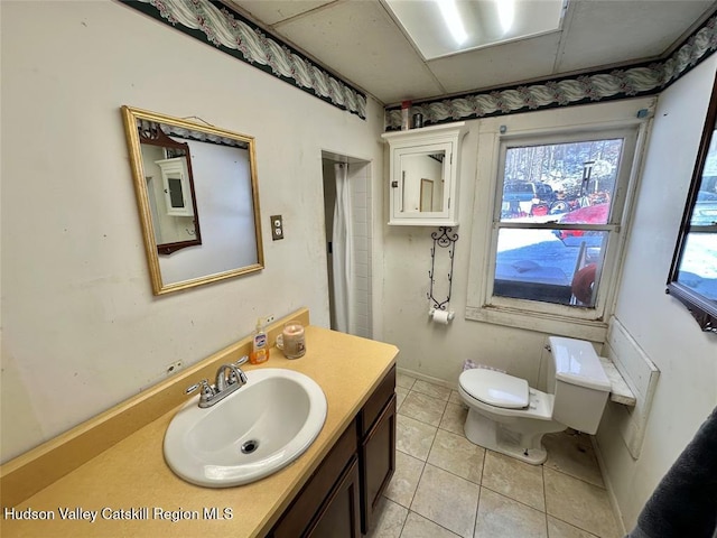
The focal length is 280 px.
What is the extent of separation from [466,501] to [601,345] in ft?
4.06

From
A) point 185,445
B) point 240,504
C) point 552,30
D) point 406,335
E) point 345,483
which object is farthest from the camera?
point 406,335

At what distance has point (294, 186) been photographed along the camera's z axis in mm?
1358

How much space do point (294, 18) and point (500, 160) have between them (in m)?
1.46

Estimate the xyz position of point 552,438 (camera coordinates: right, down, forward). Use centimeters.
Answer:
(123, 108, 178)

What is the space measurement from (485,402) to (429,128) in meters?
1.68

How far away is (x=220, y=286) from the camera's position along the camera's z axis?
107 cm

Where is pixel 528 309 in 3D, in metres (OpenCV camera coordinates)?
(1.17, 0.28, 1.94)

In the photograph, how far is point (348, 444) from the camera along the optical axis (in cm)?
95

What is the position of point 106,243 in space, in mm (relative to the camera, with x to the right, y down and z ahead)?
(-684, -69, 763)

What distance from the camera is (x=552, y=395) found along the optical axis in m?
1.60

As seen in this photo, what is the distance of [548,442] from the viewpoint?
1.76 metres

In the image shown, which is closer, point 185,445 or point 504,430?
point 185,445

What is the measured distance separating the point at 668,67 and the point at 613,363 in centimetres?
150

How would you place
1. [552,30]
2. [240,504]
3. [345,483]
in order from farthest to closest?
[552,30] → [345,483] → [240,504]

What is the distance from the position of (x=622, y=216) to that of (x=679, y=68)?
2.31 ft

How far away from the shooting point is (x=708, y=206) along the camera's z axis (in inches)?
35.4

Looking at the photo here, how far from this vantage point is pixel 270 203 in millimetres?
1249

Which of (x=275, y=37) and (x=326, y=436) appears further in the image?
(x=275, y=37)

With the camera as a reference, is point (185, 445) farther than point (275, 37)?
No

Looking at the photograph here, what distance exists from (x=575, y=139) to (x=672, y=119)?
461 mm

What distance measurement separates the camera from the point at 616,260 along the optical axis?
65.4 inches

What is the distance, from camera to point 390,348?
127 centimetres
